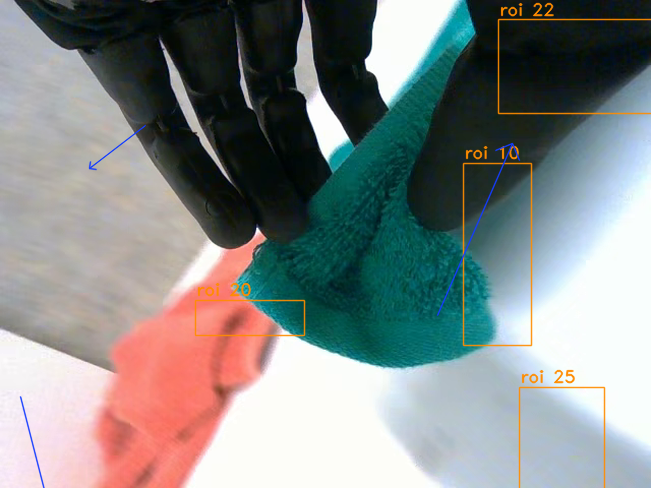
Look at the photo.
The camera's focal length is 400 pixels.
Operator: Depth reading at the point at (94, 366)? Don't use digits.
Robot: Seven hundred two millimetres.
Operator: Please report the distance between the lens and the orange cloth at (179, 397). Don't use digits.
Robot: Three hundred sixty-eight millimetres.
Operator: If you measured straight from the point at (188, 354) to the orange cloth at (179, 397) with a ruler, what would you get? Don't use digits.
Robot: Forty millimetres.
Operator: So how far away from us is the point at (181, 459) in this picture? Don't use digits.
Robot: Three hundred fifty-three millimetres.
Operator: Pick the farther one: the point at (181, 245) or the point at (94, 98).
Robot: The point at (181, 245).
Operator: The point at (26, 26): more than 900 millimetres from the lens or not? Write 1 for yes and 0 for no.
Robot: 0
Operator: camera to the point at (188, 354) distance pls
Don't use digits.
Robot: Three hundred eighty-three millimetres.
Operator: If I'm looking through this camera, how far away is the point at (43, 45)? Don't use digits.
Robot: Five hundred thirty-nine millimetres.
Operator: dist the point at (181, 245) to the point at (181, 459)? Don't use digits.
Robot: Four hundred forty-one millimetres.
